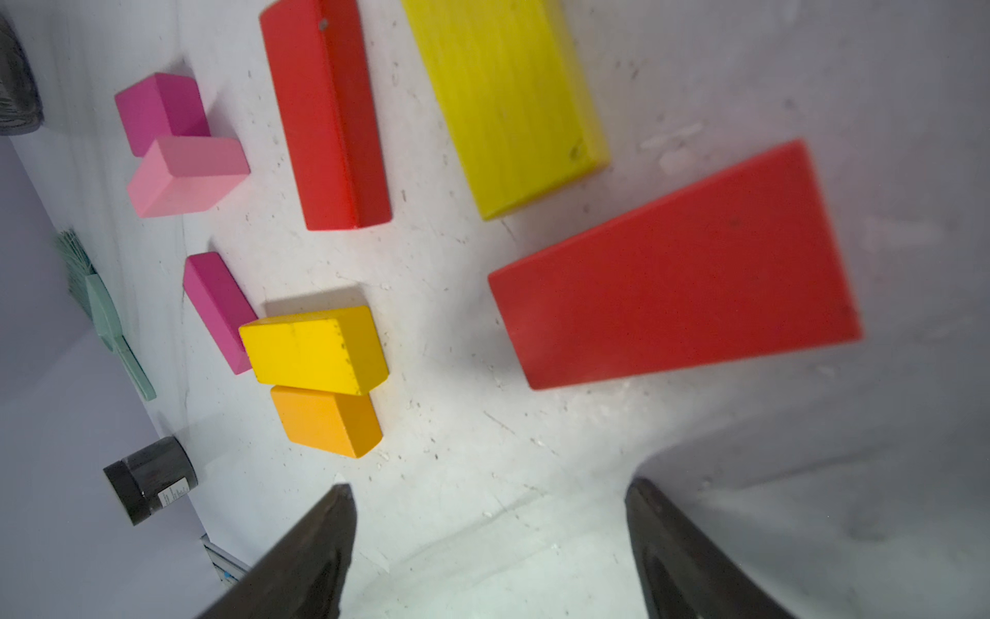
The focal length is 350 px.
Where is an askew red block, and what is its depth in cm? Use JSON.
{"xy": [681, 268], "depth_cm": 6.2}
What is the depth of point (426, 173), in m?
0.105
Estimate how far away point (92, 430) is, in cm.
48.1
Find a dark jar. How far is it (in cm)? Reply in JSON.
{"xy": [149, 477], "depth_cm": 38.8}
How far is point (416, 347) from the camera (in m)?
0.130
